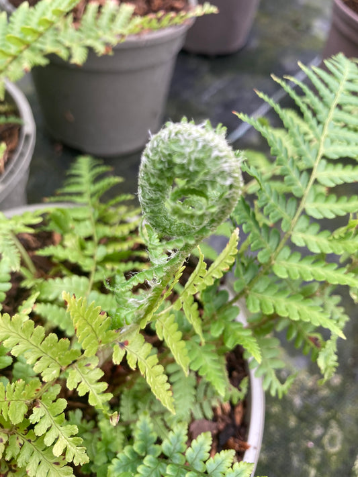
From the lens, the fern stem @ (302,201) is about 36 cm away.
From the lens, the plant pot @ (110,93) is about 59 cm away.
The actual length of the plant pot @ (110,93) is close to 16 cm.
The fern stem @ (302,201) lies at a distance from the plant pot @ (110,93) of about 28 cm.
